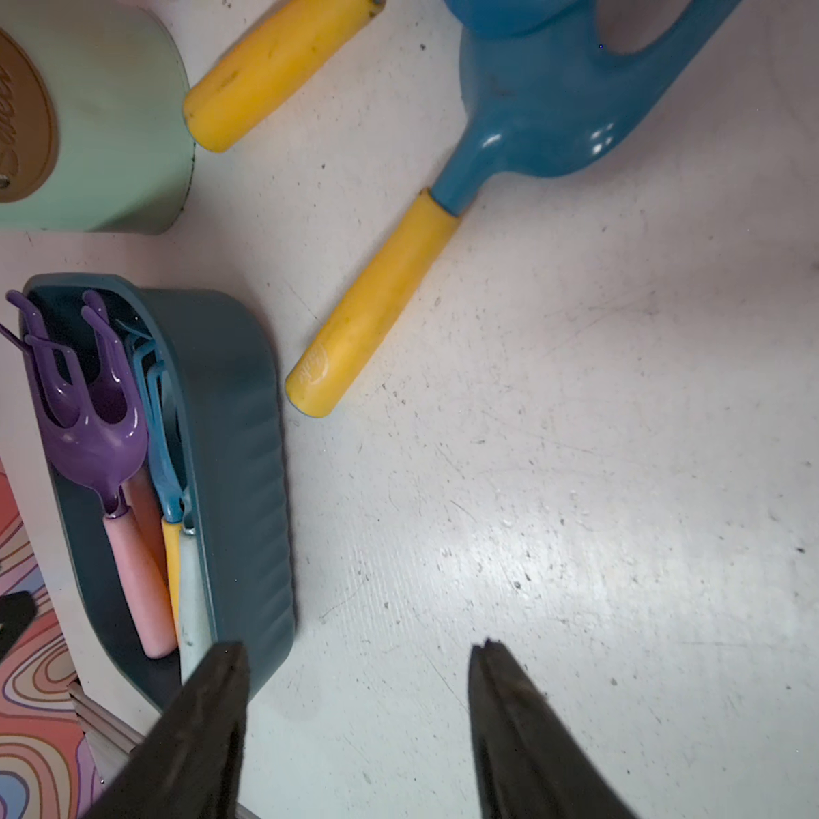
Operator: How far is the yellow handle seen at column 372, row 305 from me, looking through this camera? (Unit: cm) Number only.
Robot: 17.8
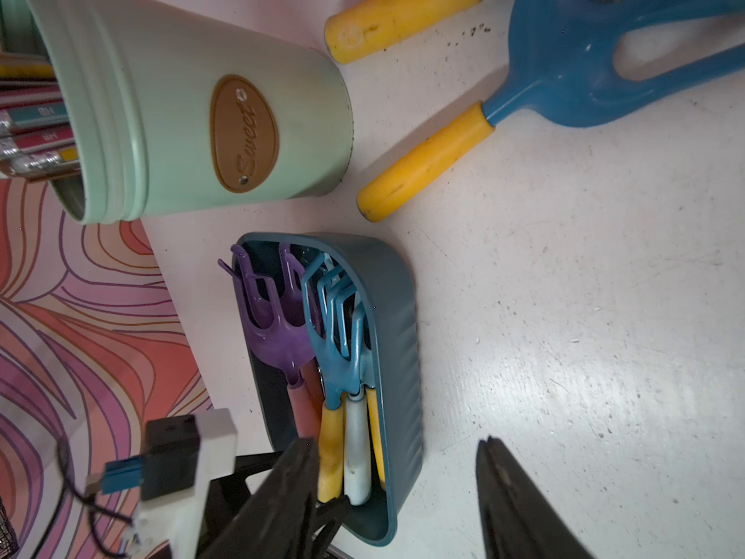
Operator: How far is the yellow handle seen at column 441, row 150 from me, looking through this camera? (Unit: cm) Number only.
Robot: 18.0
